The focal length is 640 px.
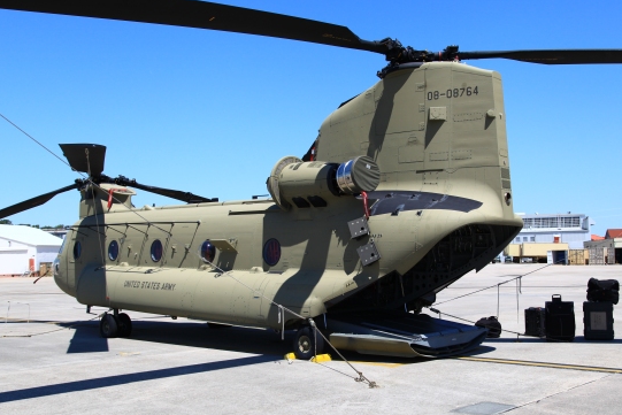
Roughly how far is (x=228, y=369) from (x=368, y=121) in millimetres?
5048

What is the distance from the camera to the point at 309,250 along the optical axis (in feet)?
38.9

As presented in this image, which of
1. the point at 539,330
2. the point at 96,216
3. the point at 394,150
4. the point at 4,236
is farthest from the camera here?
the point at 4,236

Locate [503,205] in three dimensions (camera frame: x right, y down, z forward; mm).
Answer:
(3172, -38, 10488)

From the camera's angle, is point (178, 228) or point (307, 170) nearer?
point (307, 170)

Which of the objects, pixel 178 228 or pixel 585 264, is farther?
pixel 585 264

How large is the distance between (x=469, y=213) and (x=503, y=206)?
70 cm

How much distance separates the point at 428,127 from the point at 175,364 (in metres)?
6.02

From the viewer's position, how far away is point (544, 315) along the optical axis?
13433 mm

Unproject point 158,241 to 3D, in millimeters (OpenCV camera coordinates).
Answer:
(-3582, 812, 15120)

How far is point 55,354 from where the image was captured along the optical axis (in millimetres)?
12700

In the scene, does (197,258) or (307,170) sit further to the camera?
(197,258)

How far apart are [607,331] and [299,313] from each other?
649 centimetres

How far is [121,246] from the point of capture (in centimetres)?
1615

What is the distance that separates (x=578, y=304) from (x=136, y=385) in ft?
56.0

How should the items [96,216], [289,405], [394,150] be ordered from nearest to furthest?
1. [289,405]
2. [394,150]
3. [96,216]

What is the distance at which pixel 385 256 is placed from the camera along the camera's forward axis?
10.6 metres

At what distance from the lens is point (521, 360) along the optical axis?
1066 cm

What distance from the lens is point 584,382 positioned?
343 inches

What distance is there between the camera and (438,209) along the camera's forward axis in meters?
10.4

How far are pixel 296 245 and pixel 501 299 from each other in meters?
15.2

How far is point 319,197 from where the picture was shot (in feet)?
38.1

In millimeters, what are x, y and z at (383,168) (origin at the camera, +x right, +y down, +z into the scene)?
(1310, -705, 11558)
